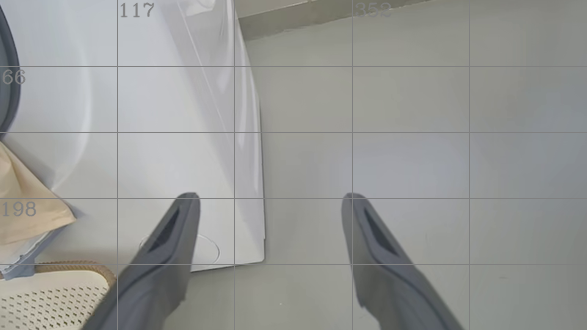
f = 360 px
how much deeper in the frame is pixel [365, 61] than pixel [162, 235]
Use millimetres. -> Approx. 762 mm
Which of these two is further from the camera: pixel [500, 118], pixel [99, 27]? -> Pixel [500, 118]
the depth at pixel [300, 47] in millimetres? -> Approx. 941 mm
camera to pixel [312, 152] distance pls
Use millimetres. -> Approx. 675 mm
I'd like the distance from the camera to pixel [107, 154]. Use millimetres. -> Approx. 342 mm
